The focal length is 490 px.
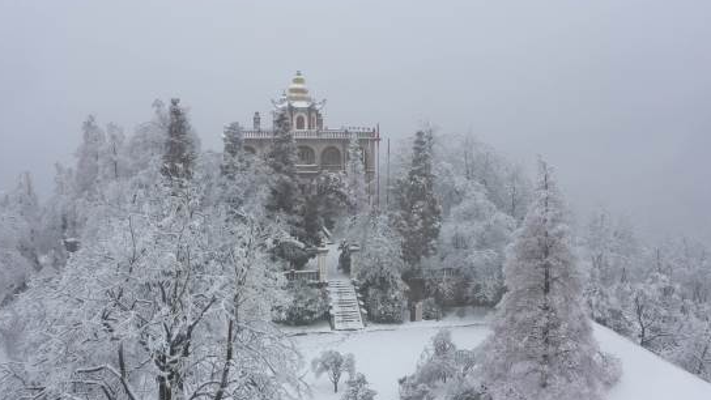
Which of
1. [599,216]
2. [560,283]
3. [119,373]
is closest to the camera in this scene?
[119,373]

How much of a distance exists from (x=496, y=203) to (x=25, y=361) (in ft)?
78.5

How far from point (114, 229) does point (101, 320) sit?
220 centimetres

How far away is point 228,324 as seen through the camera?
8.61 metres

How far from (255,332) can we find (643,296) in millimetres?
20776

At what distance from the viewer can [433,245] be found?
984 inches

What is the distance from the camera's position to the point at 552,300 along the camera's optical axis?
14573 mm

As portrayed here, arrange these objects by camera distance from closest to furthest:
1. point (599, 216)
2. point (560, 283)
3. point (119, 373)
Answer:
point (119, 373)
point (560, 283)
point (599, 216)

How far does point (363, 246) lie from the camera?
24943 mm

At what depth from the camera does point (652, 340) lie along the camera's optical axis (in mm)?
23495

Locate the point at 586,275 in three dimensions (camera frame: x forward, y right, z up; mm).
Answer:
(14766, 6941, -2257)

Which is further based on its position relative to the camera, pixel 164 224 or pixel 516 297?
pixel 516 297

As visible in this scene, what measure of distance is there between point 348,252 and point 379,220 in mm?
3528

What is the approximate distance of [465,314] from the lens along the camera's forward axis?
25218 mm

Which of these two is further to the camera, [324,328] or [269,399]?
[324,328]

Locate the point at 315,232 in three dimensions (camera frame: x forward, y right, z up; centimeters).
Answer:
(2453, -202, -161)

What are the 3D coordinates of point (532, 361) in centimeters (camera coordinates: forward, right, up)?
(1435, 518, -472)

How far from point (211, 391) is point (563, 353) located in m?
10.3

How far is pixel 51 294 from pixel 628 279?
37.2 meters

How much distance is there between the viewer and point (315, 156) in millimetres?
41439

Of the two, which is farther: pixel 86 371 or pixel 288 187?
pixel 288 187

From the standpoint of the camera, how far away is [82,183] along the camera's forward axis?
88.5 feet

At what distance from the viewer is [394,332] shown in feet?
76.2
